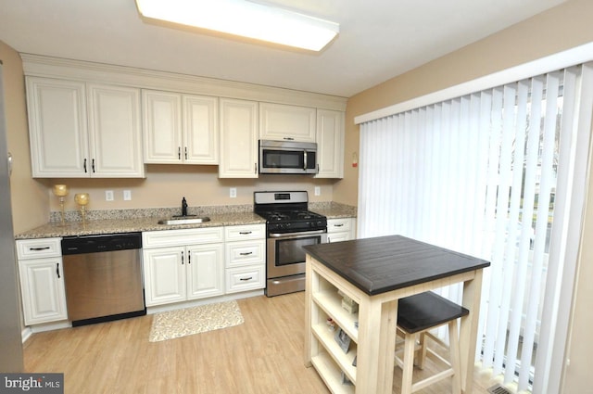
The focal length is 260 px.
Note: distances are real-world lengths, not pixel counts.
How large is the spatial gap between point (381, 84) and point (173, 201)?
2826 millimetres

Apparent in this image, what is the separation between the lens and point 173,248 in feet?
8.75

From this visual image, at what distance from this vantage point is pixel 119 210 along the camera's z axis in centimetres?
295

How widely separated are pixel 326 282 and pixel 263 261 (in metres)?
1.28

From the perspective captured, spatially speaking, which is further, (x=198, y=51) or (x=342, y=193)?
(x=342, y=193)

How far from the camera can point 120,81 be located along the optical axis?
2.59m

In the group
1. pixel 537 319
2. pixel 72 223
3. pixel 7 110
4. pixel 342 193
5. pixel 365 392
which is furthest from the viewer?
pixel 342 193

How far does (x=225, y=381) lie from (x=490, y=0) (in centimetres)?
299

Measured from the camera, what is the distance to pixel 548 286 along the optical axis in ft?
5.15

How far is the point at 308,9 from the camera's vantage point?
1.65m

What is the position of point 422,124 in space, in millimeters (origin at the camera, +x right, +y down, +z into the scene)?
(1183, -676, 2420)

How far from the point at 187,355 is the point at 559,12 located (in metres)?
3.45

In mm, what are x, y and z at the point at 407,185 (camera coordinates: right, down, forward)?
(1121, -113, 2619)

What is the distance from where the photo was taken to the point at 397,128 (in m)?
2.73

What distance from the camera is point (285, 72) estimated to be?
8.84 ft

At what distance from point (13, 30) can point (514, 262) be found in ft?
12.9

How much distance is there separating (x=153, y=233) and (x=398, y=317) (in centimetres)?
231

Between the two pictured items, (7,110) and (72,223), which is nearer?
(7,110)

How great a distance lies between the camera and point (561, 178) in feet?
4.96

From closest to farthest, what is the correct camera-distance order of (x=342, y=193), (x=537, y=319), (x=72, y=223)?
(x=537, y=319) → (x=72, y=223) → (x=342, y=193)

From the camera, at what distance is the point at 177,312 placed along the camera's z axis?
273 centimetres

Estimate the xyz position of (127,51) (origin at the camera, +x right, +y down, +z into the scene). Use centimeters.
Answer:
(-146, -125, 223)
